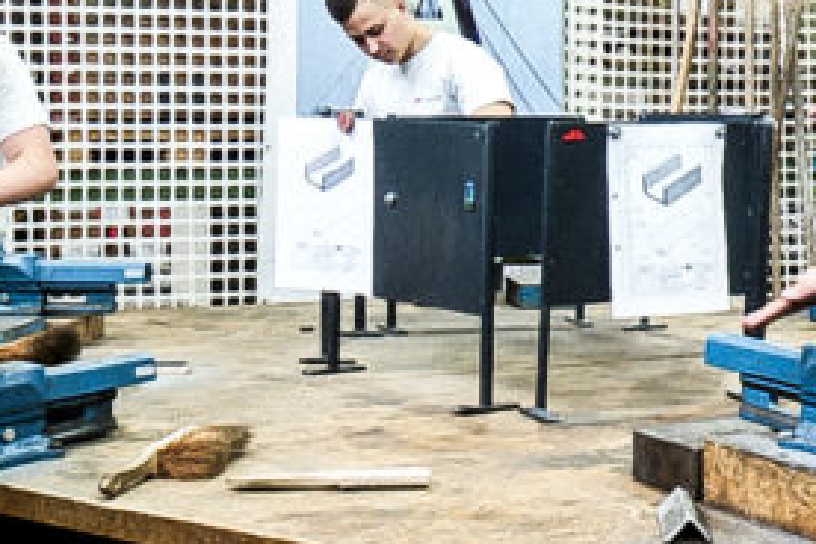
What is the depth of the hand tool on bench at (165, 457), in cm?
219.7
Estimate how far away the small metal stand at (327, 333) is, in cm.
324.8
